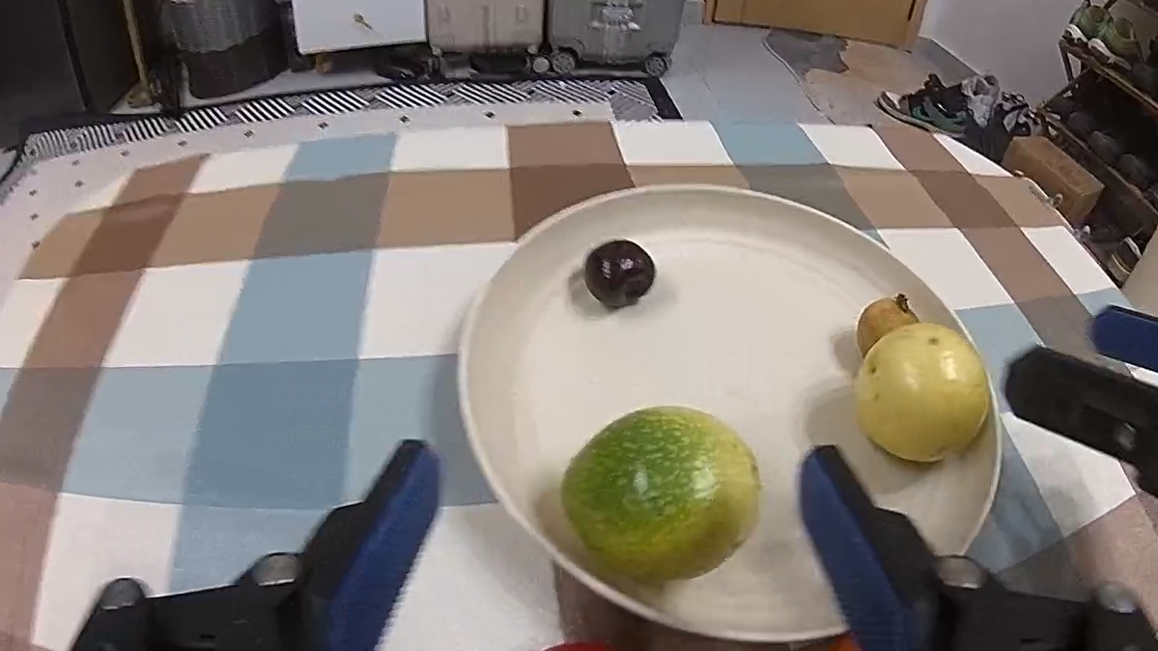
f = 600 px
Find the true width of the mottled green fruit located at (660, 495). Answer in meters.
0.05 meters
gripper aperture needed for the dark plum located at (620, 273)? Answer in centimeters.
3 centimeters
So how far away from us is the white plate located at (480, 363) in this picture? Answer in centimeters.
19 centimeters
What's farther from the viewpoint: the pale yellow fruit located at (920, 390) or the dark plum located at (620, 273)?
the dark plum
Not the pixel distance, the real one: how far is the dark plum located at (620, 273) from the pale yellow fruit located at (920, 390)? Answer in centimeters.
12 centimeters
